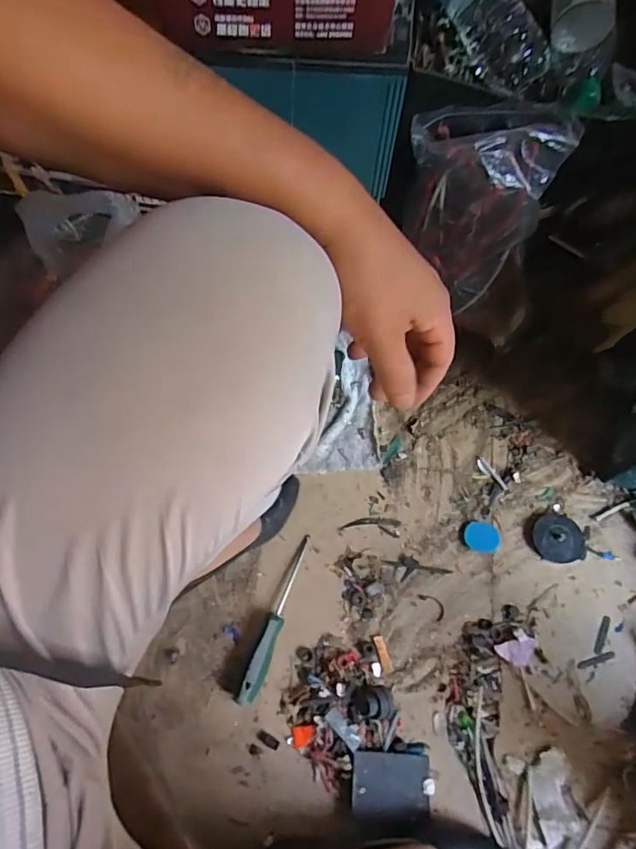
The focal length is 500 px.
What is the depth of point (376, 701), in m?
0.514
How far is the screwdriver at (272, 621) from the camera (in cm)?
56.9
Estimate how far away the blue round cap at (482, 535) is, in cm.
60.8
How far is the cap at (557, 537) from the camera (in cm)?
60.1
